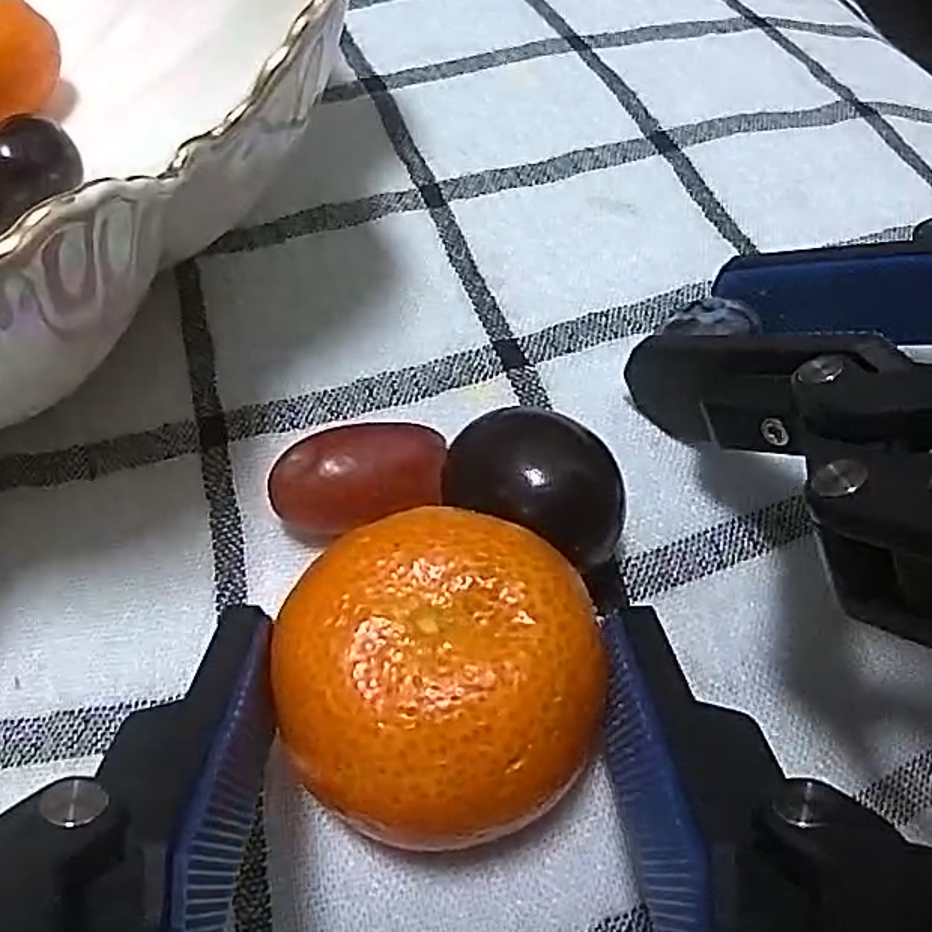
Width across the tangerine seen at (435, 645), please.
about 4.0 cm
How far is the tangerine seen at (435, 645) from me, looking through this camera?
about 10.2 cm
